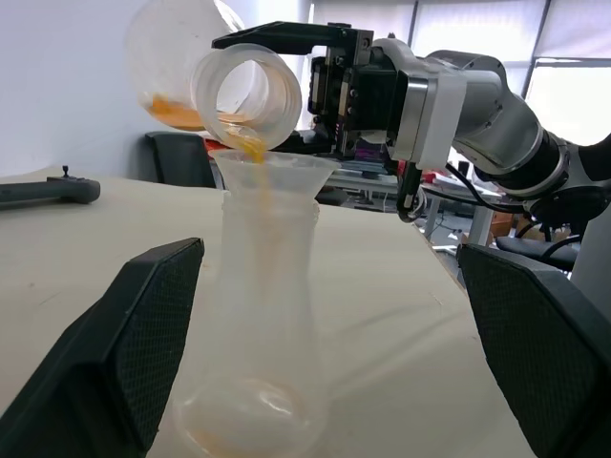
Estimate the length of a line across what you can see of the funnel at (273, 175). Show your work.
Physical size ≈ 4.2 cm
Opposite edges: (222, 173), (327, 178)
Size in pixels = √((327 - 222)² + (178 - 173)²) = 105 px
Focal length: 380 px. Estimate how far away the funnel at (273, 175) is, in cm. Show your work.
Depth = focal length × physical size / size in pixels = 380 × 4.2 / 105 = 15.2 cm
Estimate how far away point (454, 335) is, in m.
0.313
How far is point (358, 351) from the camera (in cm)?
27.4
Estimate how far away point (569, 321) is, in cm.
6.2
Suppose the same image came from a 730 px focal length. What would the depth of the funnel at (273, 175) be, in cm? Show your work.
Depth = focal length × physical size / size in pixels = 730 × 4.2 / 105 = 29.2 cm
